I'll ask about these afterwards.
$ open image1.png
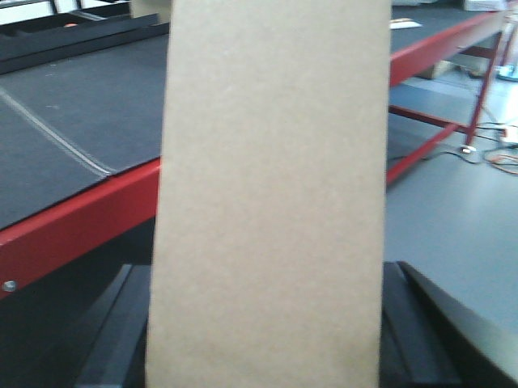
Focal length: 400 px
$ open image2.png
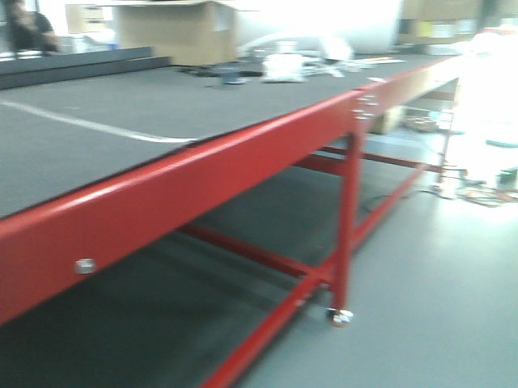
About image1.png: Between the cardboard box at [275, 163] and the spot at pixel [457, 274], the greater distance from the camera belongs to the spot at pixel [457, 274].
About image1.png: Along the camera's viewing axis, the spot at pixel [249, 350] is 8.3 cm out.
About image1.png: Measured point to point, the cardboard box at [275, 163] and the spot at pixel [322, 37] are 3.0 cm apart.
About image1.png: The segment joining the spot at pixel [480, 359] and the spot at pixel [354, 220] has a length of 3.2 cm.
